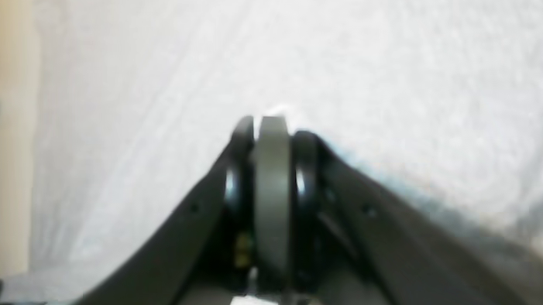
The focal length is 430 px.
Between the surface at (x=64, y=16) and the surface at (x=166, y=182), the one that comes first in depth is the surface at (x=166, y=182).
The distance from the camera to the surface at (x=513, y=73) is 19.8 cm.
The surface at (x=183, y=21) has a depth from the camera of 37.5 cm.
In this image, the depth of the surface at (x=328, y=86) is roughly 26.7 cm.
